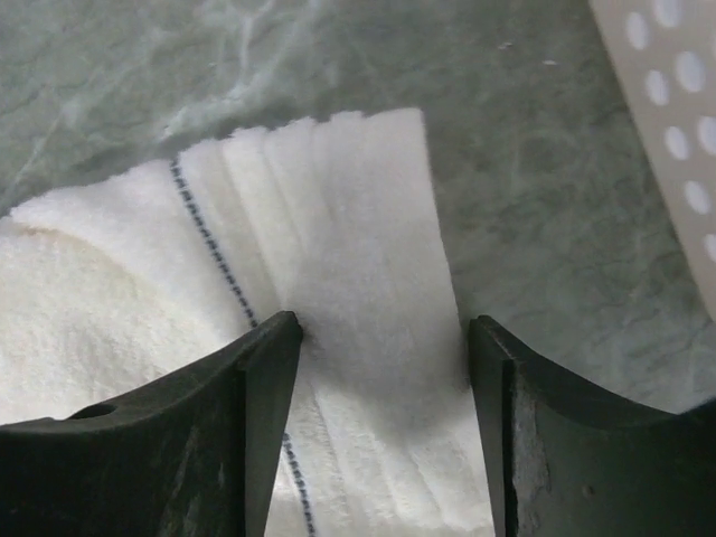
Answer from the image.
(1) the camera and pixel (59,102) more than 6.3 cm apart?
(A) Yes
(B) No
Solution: A
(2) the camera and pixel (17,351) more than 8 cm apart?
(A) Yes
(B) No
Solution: A
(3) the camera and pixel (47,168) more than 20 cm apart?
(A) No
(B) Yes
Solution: A
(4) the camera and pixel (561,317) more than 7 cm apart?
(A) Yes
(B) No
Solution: A
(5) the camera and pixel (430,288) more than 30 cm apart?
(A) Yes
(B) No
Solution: B
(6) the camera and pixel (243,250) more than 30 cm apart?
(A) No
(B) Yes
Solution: A
